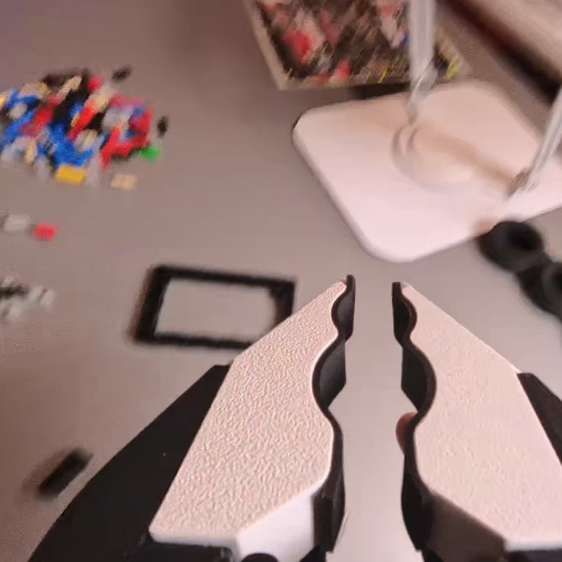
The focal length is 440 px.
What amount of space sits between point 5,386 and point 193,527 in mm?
243

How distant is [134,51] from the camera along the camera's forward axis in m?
0.44

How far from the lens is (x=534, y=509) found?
5.7 centimetres

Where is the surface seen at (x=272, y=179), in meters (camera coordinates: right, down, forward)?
(-0.002, -0.077, 0.364)

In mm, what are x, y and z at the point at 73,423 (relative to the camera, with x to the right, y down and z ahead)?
(-105, 77, 258)

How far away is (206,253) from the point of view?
323mm

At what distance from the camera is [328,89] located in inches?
17.05

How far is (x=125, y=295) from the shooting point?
30.3cm

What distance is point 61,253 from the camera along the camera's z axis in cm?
32.0

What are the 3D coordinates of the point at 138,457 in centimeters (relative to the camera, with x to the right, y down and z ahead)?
(-2.3, 3.0, 7.9)

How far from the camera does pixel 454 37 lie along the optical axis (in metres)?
0.50

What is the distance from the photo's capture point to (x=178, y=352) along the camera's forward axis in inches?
11.05

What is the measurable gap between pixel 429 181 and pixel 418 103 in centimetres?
10.2

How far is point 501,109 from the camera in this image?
424mm
